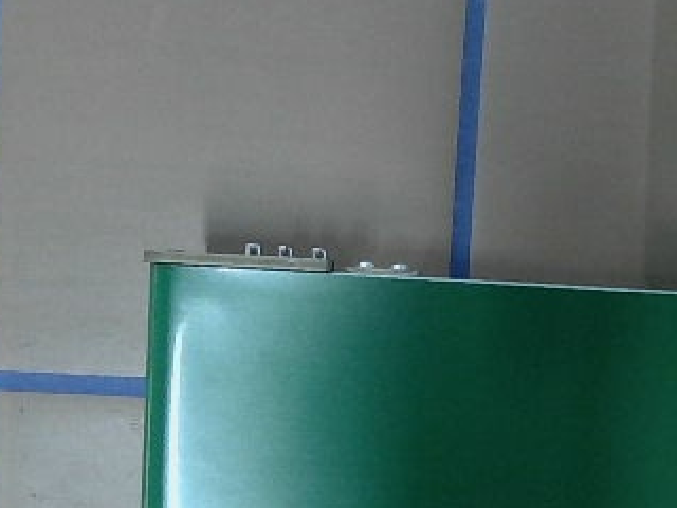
3D dist pixel column 419, row 9 to pixel column 663, row 168	14.8 centimetres.
3D dist pixel column 542, row 142 to pixel column 504, row 77	3.8 centimetres.
3D dist pixel column 515, row 102 to pixel column 225, row 316	18.5 centimetres.
viewer distance to pixel column 542, row 142	49.5 centimetres.
